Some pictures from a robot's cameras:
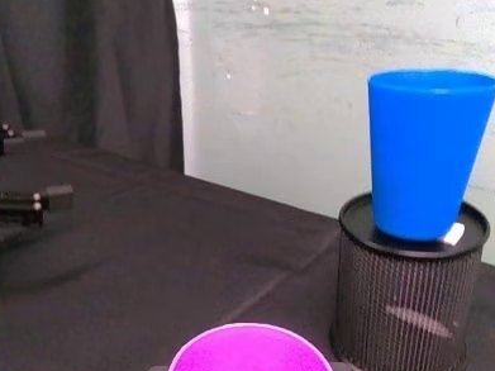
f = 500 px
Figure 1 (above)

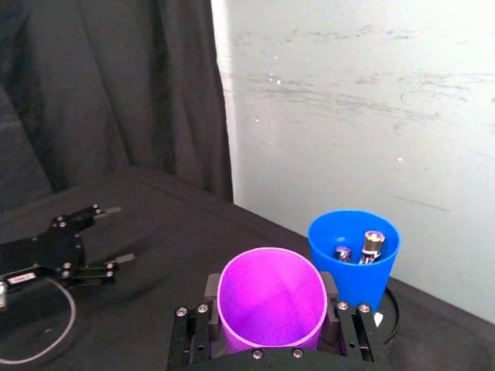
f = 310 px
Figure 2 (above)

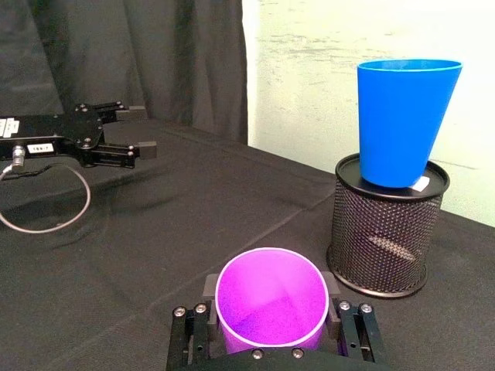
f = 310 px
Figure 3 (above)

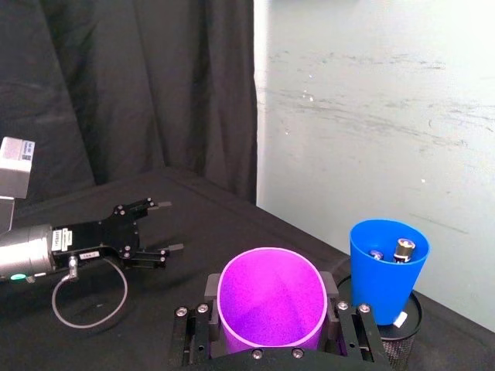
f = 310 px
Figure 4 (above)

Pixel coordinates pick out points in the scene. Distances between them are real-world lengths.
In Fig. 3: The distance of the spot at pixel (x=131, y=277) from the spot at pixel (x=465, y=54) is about 65 cm.
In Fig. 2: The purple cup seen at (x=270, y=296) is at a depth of 17 cm.
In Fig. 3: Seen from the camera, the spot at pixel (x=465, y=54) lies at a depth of 54 cm.
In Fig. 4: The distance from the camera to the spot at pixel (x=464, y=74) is 56 cm.
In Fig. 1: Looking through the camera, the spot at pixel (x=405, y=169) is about 26 cm away.
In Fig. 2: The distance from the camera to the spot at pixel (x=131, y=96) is 77 cm.
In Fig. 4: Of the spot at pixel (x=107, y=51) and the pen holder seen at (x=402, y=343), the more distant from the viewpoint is the spot at pixel (x=107, y=51).
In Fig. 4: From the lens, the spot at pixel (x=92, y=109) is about 73 cm away.
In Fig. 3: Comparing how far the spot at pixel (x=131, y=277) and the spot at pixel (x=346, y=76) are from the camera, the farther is the spot at pixel (x=346, y=76).
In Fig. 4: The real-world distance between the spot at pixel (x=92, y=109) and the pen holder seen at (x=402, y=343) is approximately 76 cm.
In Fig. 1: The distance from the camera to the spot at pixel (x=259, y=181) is 97 cm.
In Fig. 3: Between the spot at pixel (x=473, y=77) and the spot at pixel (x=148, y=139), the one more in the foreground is the spot at pixel (x=473, y=77).
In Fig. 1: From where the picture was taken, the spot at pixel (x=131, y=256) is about 46 cm away.
